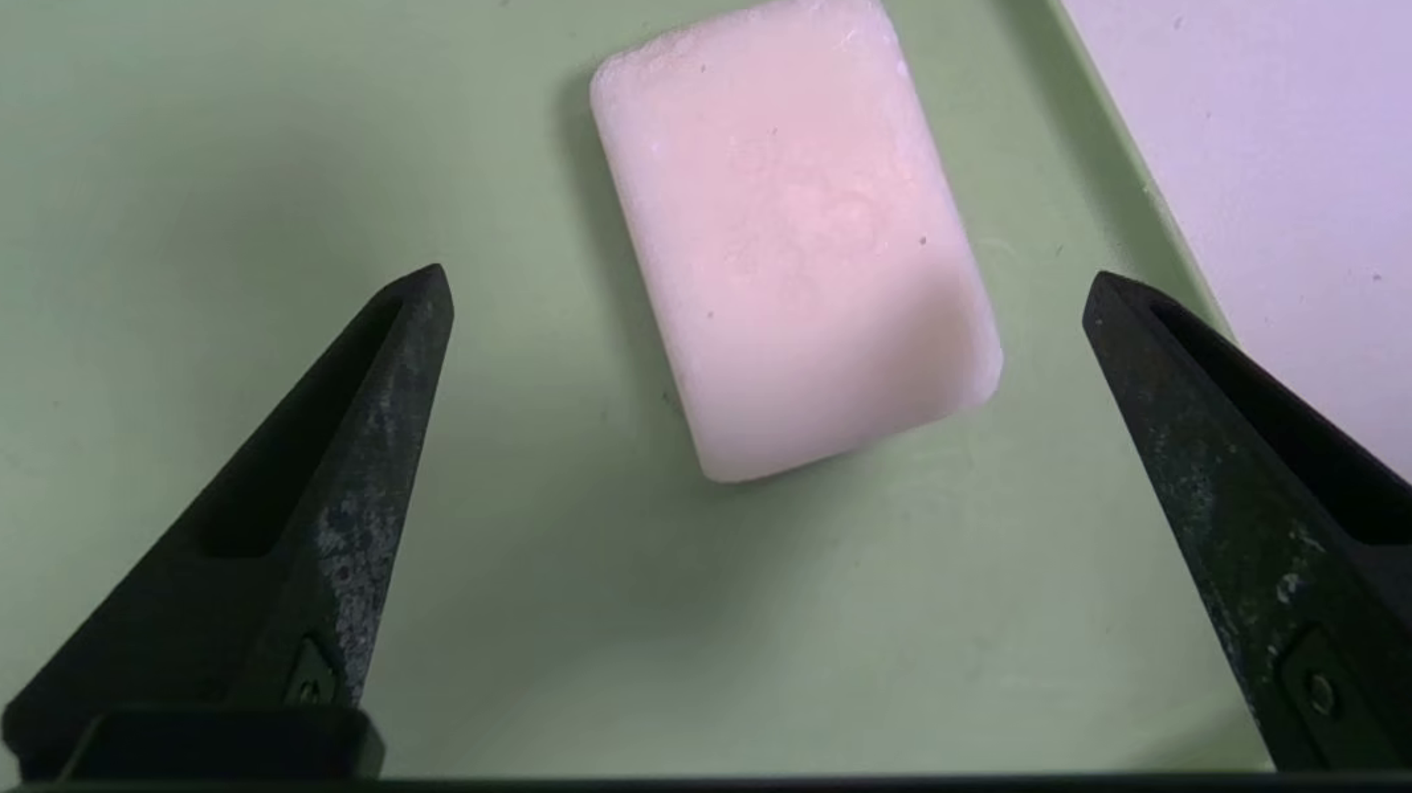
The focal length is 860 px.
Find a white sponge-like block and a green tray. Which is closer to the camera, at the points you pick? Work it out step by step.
White sponge-like block: pixel (791, 224), depth ≈ 15.3 cm
Green tray: pixel (119, 236), depth ≈ 17.8 cm
Compare the depths: 15.3 < 17.8
Closer to the camera: white sponge-like block
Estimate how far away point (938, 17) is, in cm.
18.7
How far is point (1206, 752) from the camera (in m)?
0.172
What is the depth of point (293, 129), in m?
0.181
